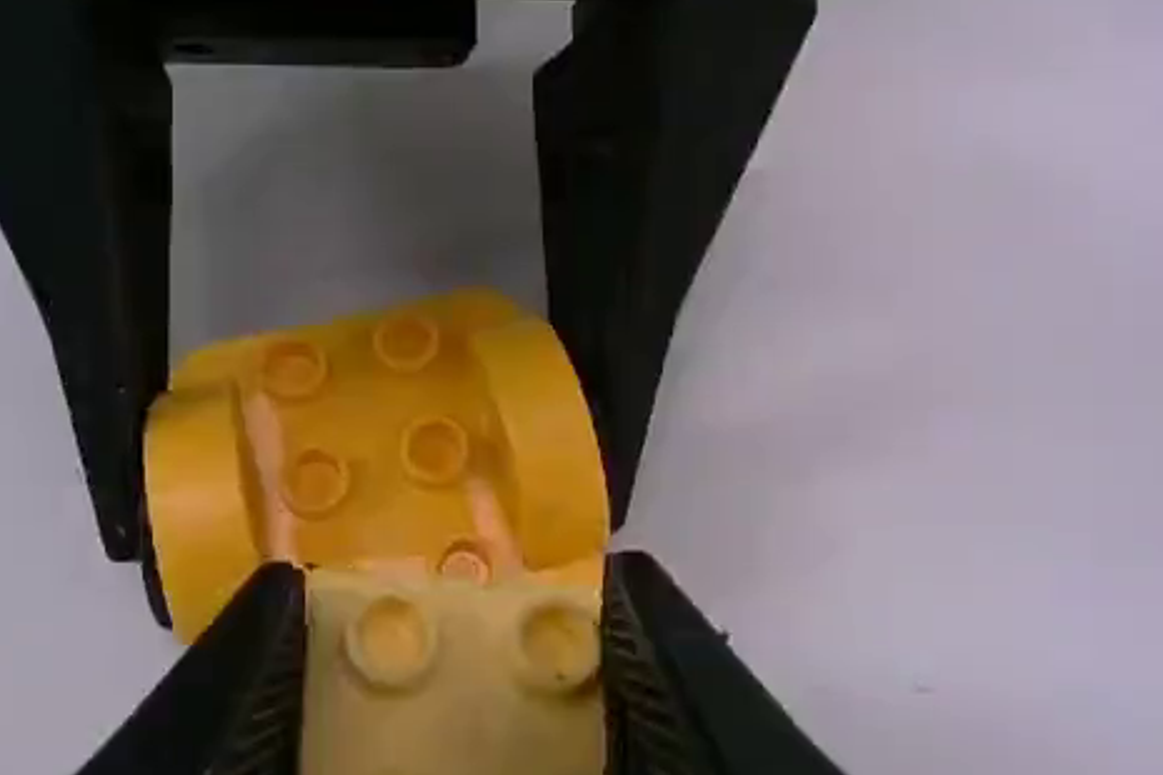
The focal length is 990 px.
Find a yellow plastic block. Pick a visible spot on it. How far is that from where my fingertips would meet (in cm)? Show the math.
Where the fingertips would meet: pixel (462, 616), depth: about 9.5 cm
Yellow plastic block: pixel (411, 438), depth: about 12.4 cm
Ahead = object depth - fingertip depth = 12.4 - 9.5 = 2.9 cm
Right of the fingertips: about -0.6 cm
Down from the fingertips: about -1.2 cm
Straight-line distance = sqrt(ahead^2 + right^2 + down^2) = sqrt(2.9^2 + (-0.6)^2 + (-1.2)^2) = 3.2 cm
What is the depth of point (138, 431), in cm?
12.3
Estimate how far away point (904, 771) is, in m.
0.134
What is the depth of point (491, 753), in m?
0.091
